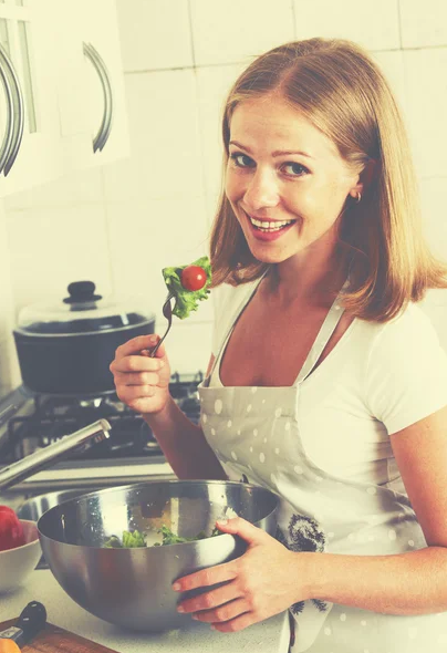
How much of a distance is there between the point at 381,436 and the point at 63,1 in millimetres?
852

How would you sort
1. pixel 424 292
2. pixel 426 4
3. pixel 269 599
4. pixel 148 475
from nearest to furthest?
pixel 269 599, pixel 424 292, pixel 148 475, pixel 426 4

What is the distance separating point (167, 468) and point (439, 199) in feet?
3.13

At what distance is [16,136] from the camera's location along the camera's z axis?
1.26 metres

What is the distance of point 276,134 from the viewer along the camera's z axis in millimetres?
1244

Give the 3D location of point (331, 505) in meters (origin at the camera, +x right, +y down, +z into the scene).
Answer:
(0.14, 0.24, 1.29)

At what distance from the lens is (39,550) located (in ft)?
4.37

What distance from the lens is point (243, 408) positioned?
1.38m

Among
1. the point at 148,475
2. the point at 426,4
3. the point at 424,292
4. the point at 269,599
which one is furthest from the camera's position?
the point at 426,4

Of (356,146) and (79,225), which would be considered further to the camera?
(79,225)

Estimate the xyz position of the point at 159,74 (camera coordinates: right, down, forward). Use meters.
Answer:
(-0.15, -0.60, 2.31)

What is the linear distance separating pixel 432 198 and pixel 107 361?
0.87 m

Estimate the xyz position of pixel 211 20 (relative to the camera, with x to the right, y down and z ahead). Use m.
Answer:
(-0.03, -0.73, 2.29)

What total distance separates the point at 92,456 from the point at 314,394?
774 mm

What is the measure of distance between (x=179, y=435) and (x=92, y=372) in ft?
1.84

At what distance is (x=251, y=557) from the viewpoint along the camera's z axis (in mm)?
1116

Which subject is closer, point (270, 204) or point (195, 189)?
point (270, 204)

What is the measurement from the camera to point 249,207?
4.17 feet

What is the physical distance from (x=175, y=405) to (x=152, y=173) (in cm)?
96

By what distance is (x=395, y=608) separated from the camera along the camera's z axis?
120 centimetres

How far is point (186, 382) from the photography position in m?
2.26

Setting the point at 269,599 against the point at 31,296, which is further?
the point at 31,296

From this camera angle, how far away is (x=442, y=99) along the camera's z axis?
2.27m
